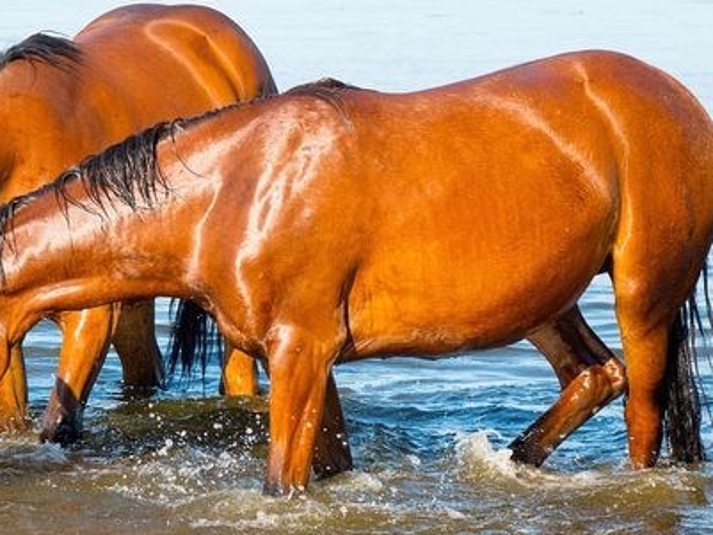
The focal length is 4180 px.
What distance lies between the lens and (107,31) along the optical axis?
18841 millimetres

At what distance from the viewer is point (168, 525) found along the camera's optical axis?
597 inches

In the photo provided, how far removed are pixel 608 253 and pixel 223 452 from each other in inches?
111

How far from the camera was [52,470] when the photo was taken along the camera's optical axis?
16951 millimetres

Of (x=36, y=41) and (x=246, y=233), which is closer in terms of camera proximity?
(x=246, y=233)

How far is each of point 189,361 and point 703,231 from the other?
460 centimetres

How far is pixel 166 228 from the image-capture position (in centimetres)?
1442

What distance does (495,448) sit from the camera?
1763 cm

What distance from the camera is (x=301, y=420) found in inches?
576

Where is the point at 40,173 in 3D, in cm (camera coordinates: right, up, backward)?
(-126, 38, -1666)

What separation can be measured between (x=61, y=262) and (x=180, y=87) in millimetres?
4026

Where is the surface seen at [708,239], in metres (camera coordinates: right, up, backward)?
(1.32, 0.11, -15.74)

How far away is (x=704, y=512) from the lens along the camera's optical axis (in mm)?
15407

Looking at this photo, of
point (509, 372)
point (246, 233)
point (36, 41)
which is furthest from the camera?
point (509, 372)

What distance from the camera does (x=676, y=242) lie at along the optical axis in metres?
15.4

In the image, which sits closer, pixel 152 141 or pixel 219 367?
pixel 152 141

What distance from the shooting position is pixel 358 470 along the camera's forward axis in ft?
55.1

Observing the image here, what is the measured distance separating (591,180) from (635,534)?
4.19 feet

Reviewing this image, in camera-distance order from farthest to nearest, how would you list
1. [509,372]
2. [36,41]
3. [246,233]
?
[509,372]
[36,41]
[246,233]

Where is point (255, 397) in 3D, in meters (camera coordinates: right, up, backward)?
(-0.47, -0.61, -19.52)

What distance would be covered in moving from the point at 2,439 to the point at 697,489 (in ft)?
10.9

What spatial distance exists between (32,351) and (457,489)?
18.7 feet

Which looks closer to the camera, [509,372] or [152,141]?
[152,141]
